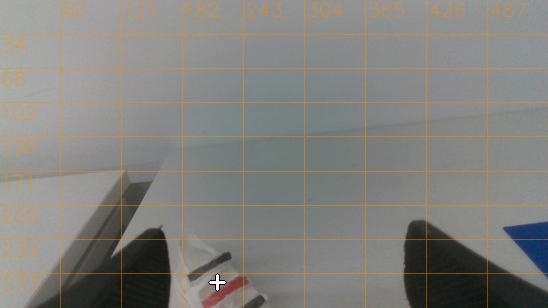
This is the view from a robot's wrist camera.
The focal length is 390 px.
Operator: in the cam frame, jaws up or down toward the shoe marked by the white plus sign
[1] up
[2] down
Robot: 2
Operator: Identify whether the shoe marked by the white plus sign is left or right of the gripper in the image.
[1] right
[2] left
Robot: 2
